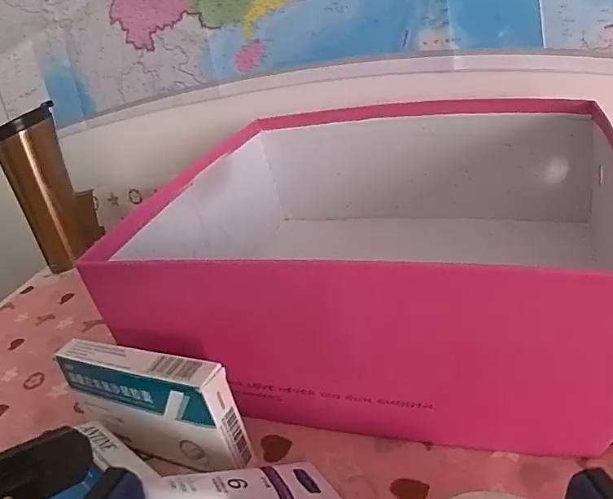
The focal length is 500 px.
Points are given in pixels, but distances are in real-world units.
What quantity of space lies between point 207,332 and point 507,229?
0.26 m

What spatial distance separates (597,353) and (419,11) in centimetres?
32.8

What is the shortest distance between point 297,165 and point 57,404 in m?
0.29

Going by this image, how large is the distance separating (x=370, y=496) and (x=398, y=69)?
349mm

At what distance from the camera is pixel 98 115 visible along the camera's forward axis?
2.005 ft

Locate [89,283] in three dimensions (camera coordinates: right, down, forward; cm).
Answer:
(-12.5, 1.6, 26.9)

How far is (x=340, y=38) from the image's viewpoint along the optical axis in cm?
43.0

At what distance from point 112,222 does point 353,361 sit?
0.49m

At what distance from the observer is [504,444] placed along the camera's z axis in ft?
0.69

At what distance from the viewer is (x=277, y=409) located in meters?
0.26

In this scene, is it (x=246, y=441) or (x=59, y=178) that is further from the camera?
(x=59, y=178)

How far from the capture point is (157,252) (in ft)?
1.09

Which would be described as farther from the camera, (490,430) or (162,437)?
(162,437)

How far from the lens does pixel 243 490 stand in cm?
19.4

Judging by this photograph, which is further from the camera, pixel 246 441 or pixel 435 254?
pixel 435 254

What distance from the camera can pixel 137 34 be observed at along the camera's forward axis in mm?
523

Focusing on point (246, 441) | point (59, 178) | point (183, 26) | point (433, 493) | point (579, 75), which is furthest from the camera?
point (59, 178)

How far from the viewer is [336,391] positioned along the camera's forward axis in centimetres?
23.5

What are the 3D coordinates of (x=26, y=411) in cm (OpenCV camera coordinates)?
(-21.9, 11.4, 32.8)

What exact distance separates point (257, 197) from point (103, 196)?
280 mm

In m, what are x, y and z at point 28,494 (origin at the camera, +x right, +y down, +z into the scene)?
(-0.079, 0.063, 0.110)

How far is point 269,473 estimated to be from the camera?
0.21m

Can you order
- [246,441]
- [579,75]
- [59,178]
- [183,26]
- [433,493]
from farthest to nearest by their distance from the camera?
[59,178]
[183,26]
[579,75]
[246,441]
[433,493]
